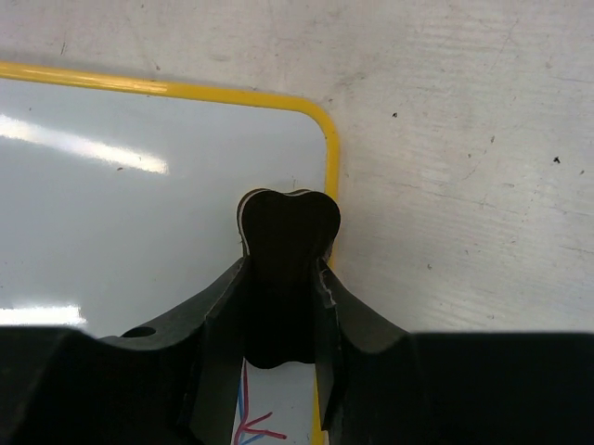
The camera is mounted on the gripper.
Prompt: Is it the spot at pixel (143, 425) or the spot at pixel (576, 85) that's farther from the camera?
Response: the spot at pixel (576, 85)

Prompt: Between the spot at pixel (514, 253) and the spot at pixel (135, 339), which is further from where the shot was taken?
Response: the spot at pixel (514, 253)

Prompt: The spot at pixel (269, 69) is how far from the camera in m?
Response: about 0.173 m

Prompt: Verify: the spot at pixel (577, 83) has smaller depth from the camera than the spot at pixel (102, 319).
Response: yes

